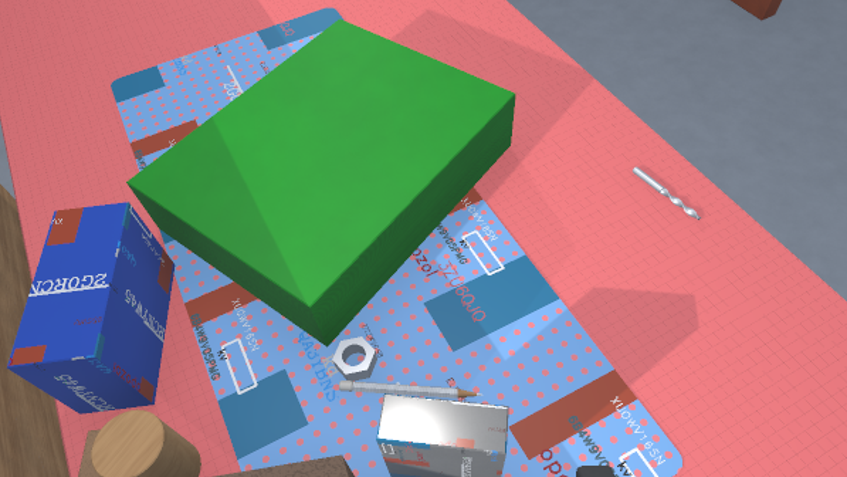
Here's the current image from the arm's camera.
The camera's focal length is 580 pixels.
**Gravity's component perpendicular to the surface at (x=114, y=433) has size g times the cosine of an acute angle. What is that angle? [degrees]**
~0 deg

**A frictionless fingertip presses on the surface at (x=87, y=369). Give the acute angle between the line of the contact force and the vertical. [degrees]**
~90 deg

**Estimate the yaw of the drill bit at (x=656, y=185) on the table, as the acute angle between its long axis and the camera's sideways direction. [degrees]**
~54 deg

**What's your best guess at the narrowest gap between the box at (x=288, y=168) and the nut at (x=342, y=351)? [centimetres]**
~1.1 cm

